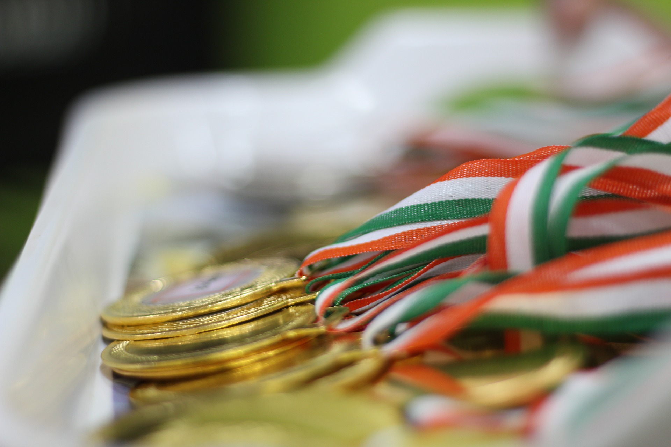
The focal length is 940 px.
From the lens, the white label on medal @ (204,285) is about 22 cm away.
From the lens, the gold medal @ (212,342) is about 19 cm away.
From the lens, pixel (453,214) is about 20 cm away.
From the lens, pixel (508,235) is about 18 cm away.
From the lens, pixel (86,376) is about 19 cm away.
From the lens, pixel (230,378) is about 18 cm away.
